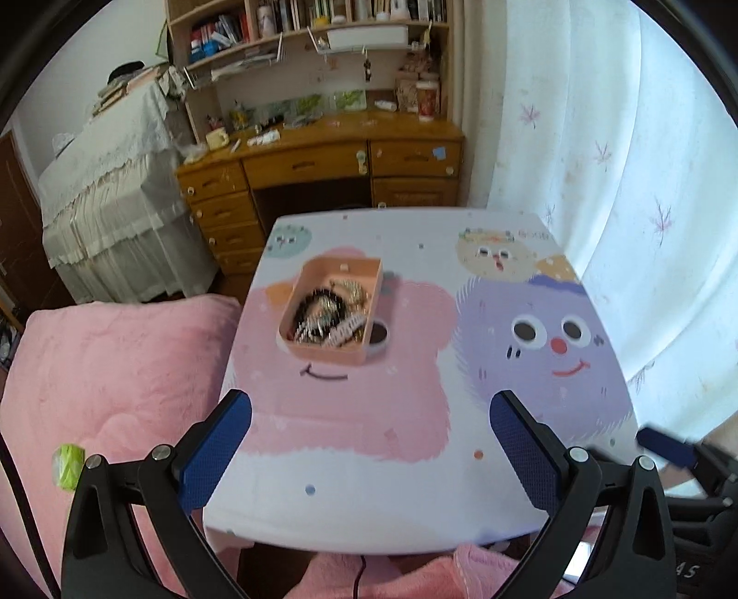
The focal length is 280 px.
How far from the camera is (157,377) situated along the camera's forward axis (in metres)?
0.543

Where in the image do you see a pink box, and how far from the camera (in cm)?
(333, 310), 44.0 cm

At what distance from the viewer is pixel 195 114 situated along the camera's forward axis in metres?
0.924

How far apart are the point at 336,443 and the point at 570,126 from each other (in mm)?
700

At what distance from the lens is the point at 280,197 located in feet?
4.156

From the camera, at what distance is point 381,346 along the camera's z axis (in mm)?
420

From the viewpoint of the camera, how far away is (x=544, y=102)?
41.9 cm

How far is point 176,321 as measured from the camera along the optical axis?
2.096 feet

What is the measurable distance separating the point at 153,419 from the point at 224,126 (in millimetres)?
1410

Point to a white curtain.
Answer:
(646, 184)

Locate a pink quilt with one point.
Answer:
(106, 383)

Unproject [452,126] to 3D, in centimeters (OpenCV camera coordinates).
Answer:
(33.5, -73.0, 90.6)

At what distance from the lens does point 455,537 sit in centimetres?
24.6

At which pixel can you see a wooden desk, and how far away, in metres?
(323, 171), 0.968 metres

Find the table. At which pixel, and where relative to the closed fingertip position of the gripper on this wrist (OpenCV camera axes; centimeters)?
[415,484], offset (5.9, 17.3, 16.4)

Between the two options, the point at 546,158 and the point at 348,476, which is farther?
the point at 546,158

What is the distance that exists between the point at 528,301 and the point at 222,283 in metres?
1.508

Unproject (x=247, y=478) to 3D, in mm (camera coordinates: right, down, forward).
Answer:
(-158, 219, 306)

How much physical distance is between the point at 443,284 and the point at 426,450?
0.282 meters

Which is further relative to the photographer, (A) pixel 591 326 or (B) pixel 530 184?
(B) pixel 530 184

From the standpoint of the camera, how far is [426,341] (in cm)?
41.8

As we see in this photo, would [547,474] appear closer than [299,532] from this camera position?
Yes
